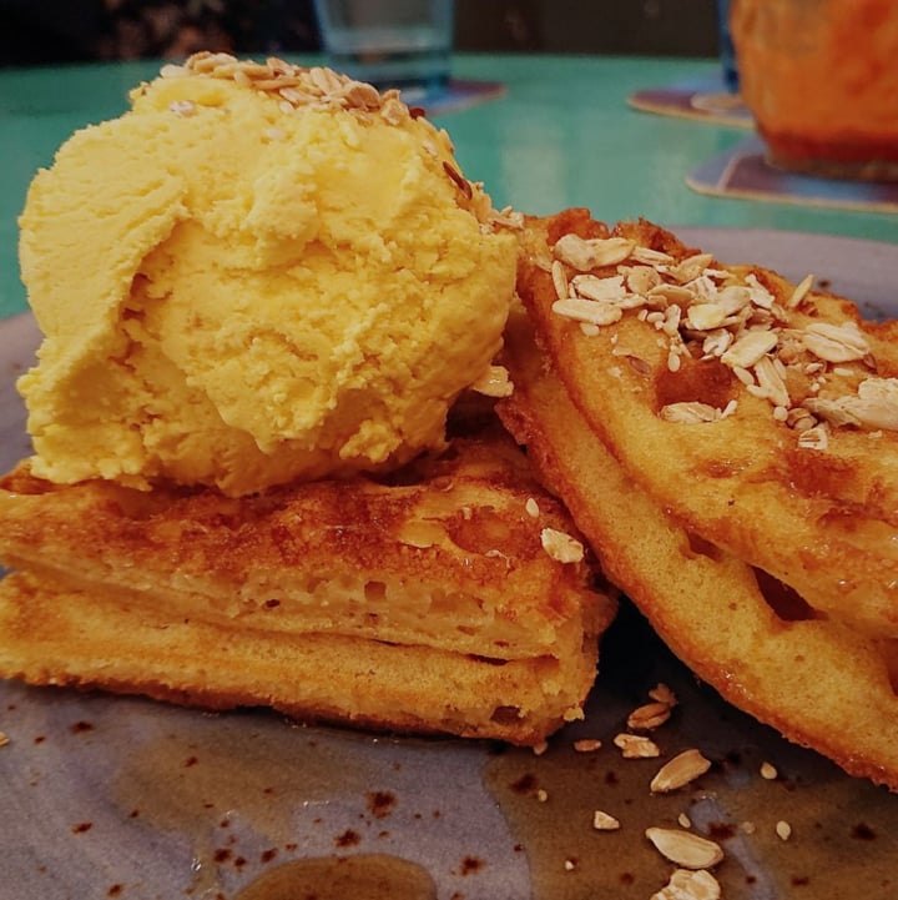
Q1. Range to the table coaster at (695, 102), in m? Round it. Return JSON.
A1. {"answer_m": 0.81}

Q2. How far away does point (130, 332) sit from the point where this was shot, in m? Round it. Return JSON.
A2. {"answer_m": 0.38}

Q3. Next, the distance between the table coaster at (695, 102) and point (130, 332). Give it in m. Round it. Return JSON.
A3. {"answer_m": 0.51}

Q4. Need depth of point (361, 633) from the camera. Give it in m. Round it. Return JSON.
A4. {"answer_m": 0.38}

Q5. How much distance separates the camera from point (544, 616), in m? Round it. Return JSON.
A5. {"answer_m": 0.36}

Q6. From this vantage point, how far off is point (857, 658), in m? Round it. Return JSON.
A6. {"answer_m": 0.35}

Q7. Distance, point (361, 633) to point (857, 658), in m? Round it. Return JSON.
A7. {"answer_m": 0.12}

